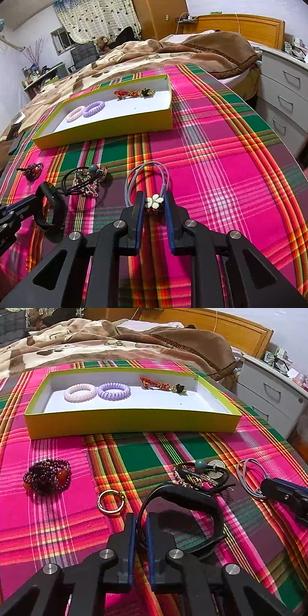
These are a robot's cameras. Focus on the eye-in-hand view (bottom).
Question: Where along the depth axis is the black wristband @ (191, 500), counting from the camera? Answer in a sentence.
Answer: From where the picture was taken, the black wristband @ (191, 500) is about 12.7 centimetres away.

Question: How far is the yellow tray @ (132, 424) from where the picture was taken? Answer in a sentence.
Answer: From where the picture was taken, the yellow tray @ (132, 424) is about 20.3 centimetres away.

Question: What's the camera-distance offset of the spot at pixel (186, 340) beyond the red braided charm @ (156, 384)? Answer in a sentence.
Answer: Relative to the camera, the spot at pixel (186, 340) is deeper than the red braided charm @ (156, 384) by 53.0 centimetres.

Question: Depth to the brown blanket @ (85, 342), please. Answer in a sentence.
Answer: In this image, the depth of the brown blanket @ (85, 342) is roughly 81.4 centimetres.

Question: Quick one: the spot at pixel (19, 345) or the spot at pixel (168, 589), which is farther out from the camera? Answer in a sentence.
Answer: Given the spot at pixel (168, 589) and the spot at pixel (19, 345), the farther one from the lens is the spot at pixel (19, 345).

Question: What's the depth to the spot at pixel (189, 500)? Answer in a sentence.
Answer: In camera coordinates, the spot at pixel (189, 500) has a depth of 12.7 centimetres.

Question: 30 centimetres — is the spot at pixel (62, 436) closer than that to the camera?
Answer: yes

